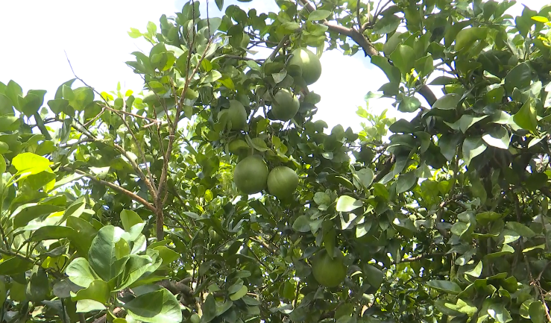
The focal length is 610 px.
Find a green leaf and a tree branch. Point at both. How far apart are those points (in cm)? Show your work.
Green leaf: pixel (104, 252), depth ~ 131.4 cm
Tree branch: pixel (113, 187), depth ~ 206.7 cm
Offset across the image ~ 21.0 cm
Depth offset = 206.7 - 131.4 = 75.3 cm
Total distance = sqrt(offset across the image**2 + depth offset**2) = sqrt(21.0**2 + 75.3**2) = 78.2 cm
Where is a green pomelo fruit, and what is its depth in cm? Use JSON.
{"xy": [250, 174], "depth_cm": 210.1}
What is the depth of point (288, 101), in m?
2.119
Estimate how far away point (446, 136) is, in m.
1.831
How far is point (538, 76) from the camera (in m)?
1.884
